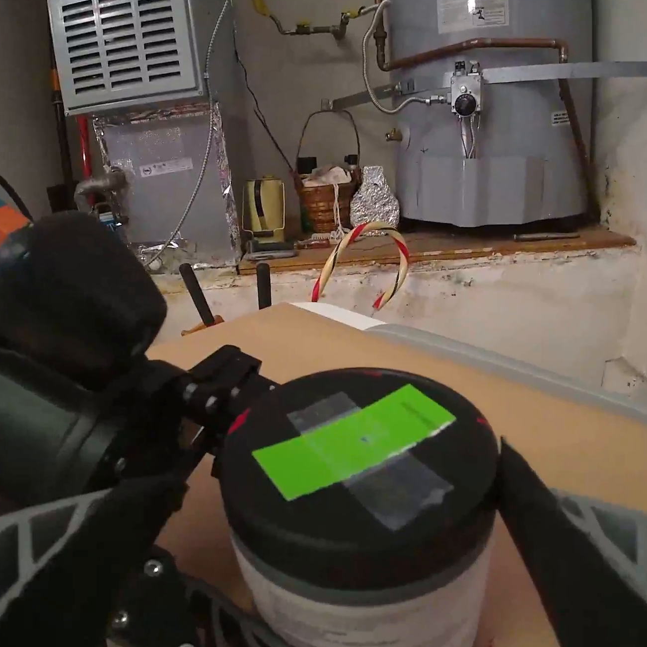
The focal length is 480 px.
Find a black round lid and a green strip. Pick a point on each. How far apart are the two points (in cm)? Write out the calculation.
Black round lid: pixel (397, 522), depth ~ 10.1 cm
Green strip: pixel (305, 464), depth ~ 11.7 cm
Difference in the image plane ~ 2.2 cm
Depth difference = 11.7 - 10.1 = 1.6 cm
Straight-line distance = sqrt(difference in the image plane**2 + depth difference**2) = sqrt(2.2**2 + 1.6**2) = 2.7 cm
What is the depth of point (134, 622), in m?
0.112
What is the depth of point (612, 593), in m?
0.069
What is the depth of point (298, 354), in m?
0.357
